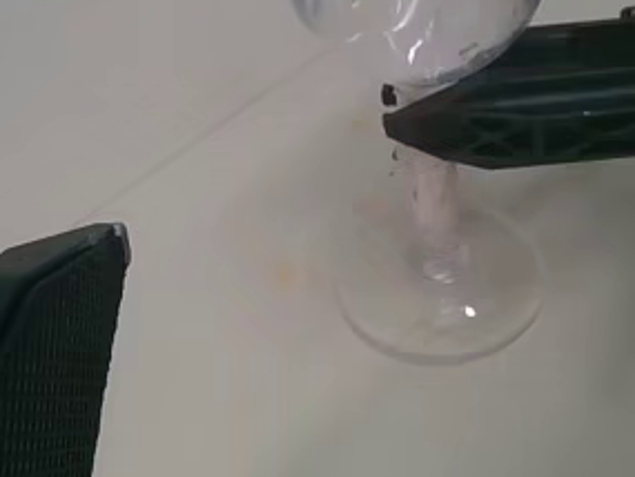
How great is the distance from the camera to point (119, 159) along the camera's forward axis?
0.351 meters

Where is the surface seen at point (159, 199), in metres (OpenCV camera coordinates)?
(-0.058, -0.015, 0.330)

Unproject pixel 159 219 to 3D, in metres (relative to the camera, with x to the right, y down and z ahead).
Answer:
(-0.057, -0.007, 0.324)

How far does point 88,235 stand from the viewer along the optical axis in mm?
94

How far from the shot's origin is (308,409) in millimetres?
260

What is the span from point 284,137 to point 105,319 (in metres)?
0.256

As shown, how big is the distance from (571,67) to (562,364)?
93 millimetres

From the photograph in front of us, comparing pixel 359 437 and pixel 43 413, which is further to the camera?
pixel 359 437

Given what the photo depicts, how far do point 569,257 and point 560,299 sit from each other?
0.71 inches

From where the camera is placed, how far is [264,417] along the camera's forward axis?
0.851 ft

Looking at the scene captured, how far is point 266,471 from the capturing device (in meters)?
0.248

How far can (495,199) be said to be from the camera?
0.304 metres

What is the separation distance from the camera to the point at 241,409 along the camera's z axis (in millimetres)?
262

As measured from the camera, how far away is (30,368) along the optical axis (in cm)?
7.5

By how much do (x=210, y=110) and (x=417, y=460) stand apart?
182 millimetres

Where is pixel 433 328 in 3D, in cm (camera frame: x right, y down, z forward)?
(3.6, 2.8, 27.2)

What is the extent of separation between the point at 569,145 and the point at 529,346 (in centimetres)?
7.6

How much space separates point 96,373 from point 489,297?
7.86 inches

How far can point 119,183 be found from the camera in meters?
0.340
